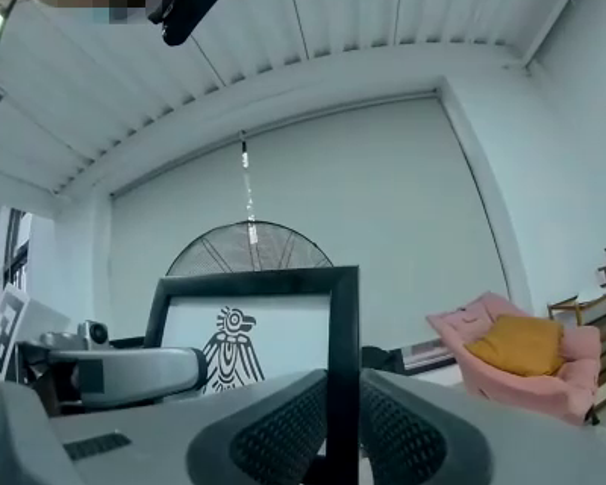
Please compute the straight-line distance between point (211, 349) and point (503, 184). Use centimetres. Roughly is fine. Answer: 173 centimetres
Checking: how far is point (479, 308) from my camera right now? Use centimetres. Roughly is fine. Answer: 102 centimetres
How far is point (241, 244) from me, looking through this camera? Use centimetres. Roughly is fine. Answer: 89 centimetres
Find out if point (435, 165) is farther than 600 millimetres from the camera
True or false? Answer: True
